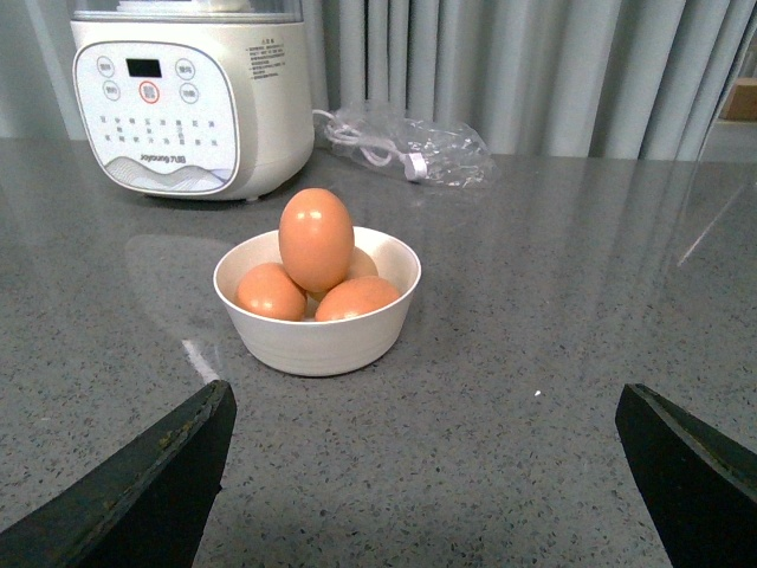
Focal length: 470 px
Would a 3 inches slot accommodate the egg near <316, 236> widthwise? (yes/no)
yes
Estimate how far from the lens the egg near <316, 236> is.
0.254 metres
